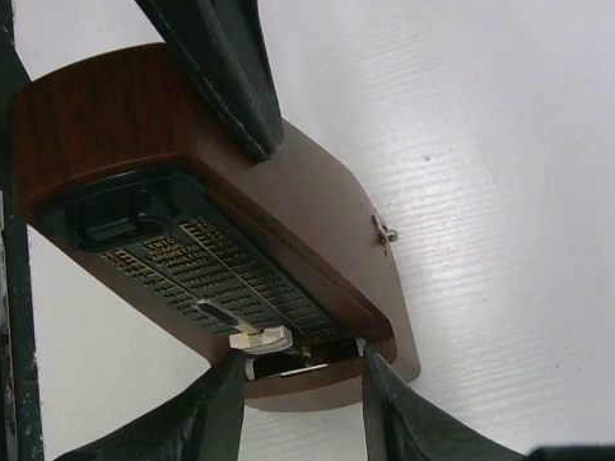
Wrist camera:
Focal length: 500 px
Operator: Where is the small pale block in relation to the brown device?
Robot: The small pale block is on the front of the brown device, near the end closest to your fingers.
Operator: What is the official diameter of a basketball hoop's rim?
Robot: A basketball hoop's rim is 18 inches, or about 46 centimetres, across on the inside.
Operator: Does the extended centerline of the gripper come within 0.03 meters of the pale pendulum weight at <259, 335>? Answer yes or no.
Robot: Yes
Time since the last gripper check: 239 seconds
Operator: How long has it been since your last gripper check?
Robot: It has been 239 seconds since my last gripper check.
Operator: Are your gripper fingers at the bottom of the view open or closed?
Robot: Open, with a gap between them
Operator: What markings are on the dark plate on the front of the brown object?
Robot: Rows of gold-coloured printed characters
